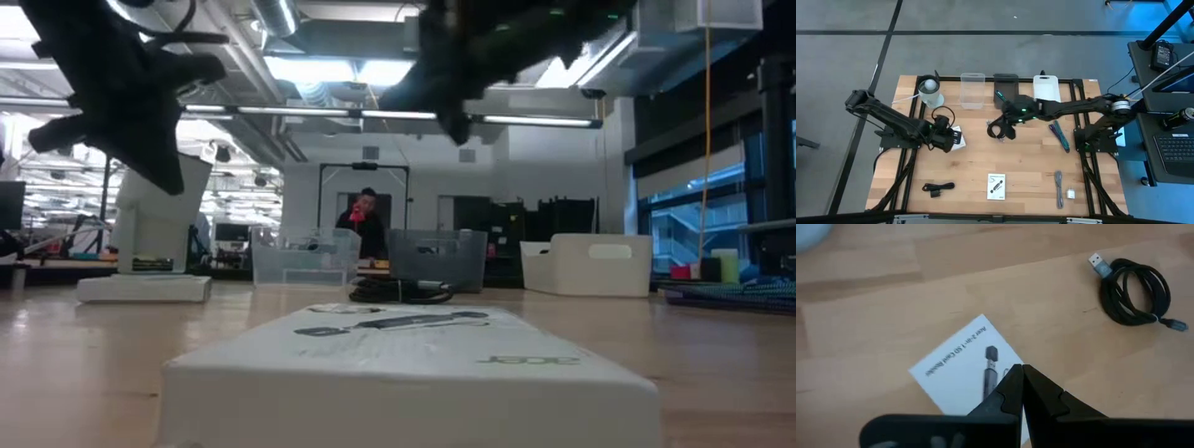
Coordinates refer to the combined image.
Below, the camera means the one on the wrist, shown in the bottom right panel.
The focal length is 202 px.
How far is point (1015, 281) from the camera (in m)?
0.228
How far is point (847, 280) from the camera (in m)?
0.183
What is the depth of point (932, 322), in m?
0.196
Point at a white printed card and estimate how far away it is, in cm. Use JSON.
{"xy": [959, 366], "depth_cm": 18.0}
